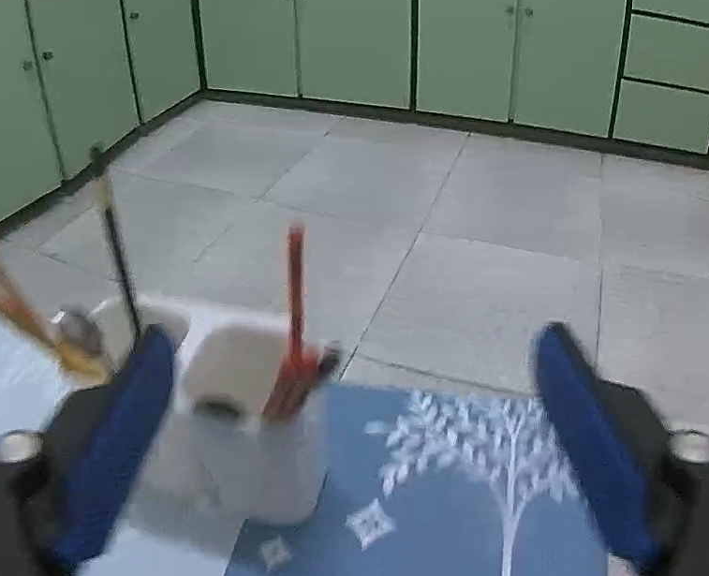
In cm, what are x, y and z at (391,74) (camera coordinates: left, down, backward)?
(-13.8, -77.7, -199.6)

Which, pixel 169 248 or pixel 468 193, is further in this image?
pixel 468 193

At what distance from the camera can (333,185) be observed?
172.8 centimetres

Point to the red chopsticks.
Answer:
(296, 325)

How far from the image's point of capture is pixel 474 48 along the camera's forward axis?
5.971ft

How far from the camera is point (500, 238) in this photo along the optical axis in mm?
1491

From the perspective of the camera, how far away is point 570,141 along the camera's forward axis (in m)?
1.90

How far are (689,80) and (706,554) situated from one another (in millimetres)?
1992

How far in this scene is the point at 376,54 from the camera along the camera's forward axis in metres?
1.97

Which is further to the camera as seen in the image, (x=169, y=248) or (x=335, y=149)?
(x=335, y=149)

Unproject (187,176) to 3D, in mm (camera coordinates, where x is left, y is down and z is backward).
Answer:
(547, -353, -1799)

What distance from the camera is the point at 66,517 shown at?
72 millimetres

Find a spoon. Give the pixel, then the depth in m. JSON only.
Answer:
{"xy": [79, 330], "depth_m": 0.321}

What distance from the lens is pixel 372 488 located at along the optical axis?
0.38 m

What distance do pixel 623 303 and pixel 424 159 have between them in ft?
2.82

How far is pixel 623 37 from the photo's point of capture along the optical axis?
1598 mm

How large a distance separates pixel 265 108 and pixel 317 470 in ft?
6.90

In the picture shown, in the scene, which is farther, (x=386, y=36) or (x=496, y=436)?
(x=386, y=36)

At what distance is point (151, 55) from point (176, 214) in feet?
2.50
